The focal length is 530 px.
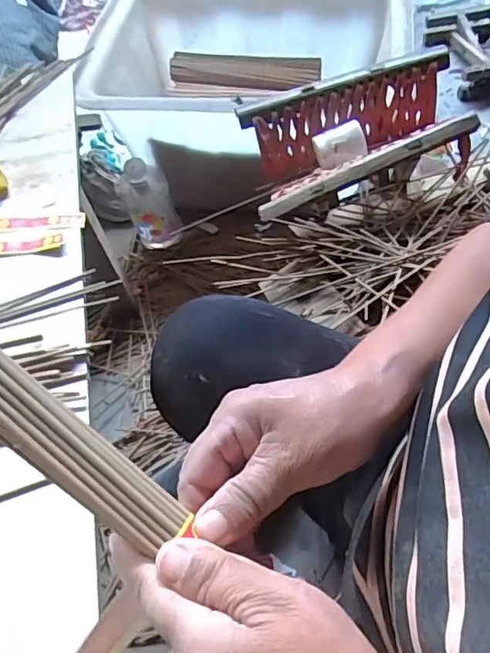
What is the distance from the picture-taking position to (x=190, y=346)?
44.6 cm

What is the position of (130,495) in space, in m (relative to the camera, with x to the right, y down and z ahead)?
(-0.048, 0.071, 0.225)

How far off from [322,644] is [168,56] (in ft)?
3.83

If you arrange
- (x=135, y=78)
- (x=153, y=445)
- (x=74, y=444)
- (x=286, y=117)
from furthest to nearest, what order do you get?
1. (x=135, y=78)
2. (x=153, y=445)
3. (x=286, y=117)
4. (x=74, y=444)

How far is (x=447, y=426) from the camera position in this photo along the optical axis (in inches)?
8.58

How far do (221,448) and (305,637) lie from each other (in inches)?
3.44

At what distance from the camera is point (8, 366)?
231mm

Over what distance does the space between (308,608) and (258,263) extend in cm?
62.1

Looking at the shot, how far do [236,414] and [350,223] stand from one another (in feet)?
1.90

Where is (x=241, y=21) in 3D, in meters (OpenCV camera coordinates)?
(-0.004, -0.617, 1.088)

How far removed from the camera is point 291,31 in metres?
1.07

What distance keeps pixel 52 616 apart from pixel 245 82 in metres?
1.06

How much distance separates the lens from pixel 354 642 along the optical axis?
186mm

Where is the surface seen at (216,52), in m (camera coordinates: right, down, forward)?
(-0.057, -0.571, 1.119)

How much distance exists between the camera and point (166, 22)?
1110mm

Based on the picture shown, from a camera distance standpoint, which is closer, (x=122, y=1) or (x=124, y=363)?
(x=124, y=363)

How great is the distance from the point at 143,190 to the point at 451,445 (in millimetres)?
997

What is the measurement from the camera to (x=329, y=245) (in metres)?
0.72

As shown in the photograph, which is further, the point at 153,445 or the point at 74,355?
the point at 153,445

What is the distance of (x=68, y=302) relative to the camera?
501 mm

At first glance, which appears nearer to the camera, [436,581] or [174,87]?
[436,581]

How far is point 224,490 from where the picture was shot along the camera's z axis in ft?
0.78

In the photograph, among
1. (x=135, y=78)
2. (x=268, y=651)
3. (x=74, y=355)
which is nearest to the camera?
(x=268, y=651)
